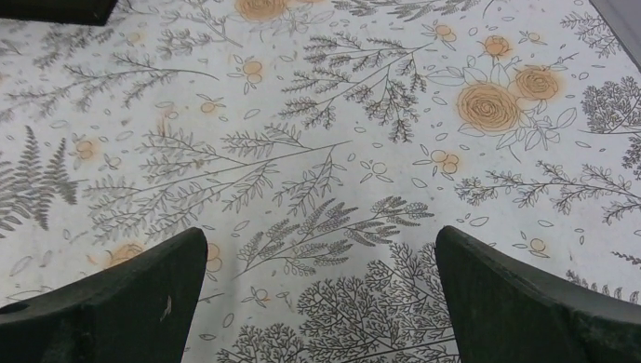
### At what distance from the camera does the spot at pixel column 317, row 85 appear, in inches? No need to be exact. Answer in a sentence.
The spot at pixel column 317, row 85 sits 10 inches from the camera.

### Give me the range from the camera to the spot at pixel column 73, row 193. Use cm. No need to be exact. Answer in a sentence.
From where the picture was taken, the spot at pixel column 73, row 193 is about 23 centimeters away.

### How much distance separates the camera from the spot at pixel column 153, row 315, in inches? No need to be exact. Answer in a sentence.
Relative to the camera, the spot at pixel column 153, row 315 sits at a depth of 4 inches.

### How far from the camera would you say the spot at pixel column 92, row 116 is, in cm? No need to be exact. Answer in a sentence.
The spot at pixel column 92, row 116 lies at roughly 26 centimeters from the camera.

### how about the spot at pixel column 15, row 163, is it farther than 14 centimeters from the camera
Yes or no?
Yes

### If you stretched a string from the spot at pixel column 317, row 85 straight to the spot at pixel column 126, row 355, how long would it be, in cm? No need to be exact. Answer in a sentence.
A straight line from the spot at pixel column 317, row 85 to the spot at pixel column 126, row 355 would be 21 centimeters long.

